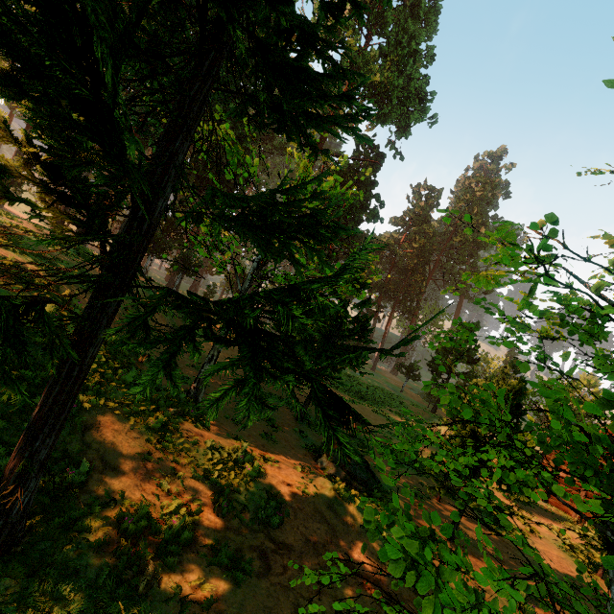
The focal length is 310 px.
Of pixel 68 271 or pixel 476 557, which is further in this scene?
pixel 476 557

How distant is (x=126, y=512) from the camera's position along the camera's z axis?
589 centimetres

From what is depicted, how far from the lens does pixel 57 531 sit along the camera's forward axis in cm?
531

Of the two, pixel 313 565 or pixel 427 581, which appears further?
pixel 313 565

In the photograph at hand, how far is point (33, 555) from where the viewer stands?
4.81 meters

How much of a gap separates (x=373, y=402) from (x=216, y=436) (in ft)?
73.8

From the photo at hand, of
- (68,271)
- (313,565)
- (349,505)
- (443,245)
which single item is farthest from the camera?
(443,245)

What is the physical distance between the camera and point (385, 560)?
2.84 metres

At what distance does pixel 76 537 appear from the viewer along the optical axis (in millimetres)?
5266

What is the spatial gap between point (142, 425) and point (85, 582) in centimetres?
409

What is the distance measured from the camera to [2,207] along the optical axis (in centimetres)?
3356

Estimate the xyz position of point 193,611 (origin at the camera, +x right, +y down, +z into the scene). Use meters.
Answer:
(-1.82, 4.89, 4.93)

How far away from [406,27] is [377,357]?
44.1 m

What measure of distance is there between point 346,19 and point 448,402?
6751 mm

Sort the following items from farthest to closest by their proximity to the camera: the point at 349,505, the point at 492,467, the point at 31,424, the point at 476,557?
the point at 492,467, the point at 476,557, the point at 349,505, the point at 31,424

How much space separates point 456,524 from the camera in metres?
11.1

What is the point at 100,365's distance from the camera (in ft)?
30.1

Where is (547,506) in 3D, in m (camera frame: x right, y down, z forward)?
(14.78, 12.24, 18.88)

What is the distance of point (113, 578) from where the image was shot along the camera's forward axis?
4910mm

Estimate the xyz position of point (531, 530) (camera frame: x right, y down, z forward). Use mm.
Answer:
(10746, 10700, 14727)

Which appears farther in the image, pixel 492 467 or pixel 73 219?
pixel 492 467

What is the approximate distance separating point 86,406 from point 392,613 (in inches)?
316

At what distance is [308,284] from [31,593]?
19.4 ft
